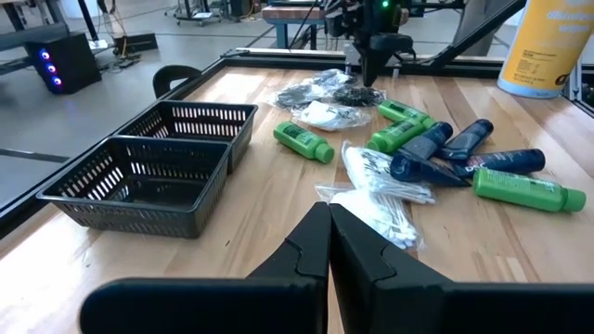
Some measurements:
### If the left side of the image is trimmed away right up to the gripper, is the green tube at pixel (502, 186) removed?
No.

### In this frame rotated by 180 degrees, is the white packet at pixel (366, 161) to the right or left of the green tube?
Right.

